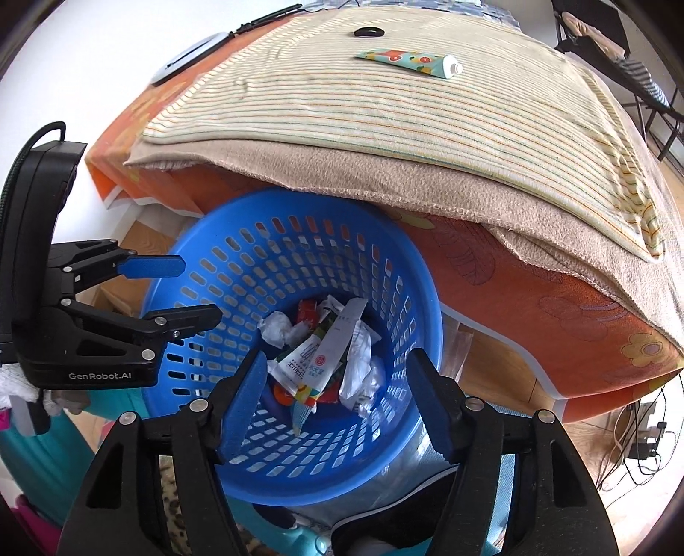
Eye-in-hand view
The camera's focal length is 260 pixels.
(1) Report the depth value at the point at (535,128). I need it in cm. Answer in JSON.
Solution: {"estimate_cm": 12.7}
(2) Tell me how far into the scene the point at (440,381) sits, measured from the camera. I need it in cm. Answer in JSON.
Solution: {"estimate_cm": 8.7}
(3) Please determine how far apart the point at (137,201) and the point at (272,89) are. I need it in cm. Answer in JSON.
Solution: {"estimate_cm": 52.9}
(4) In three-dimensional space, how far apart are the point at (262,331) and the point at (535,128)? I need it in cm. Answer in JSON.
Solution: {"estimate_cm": 39.9}
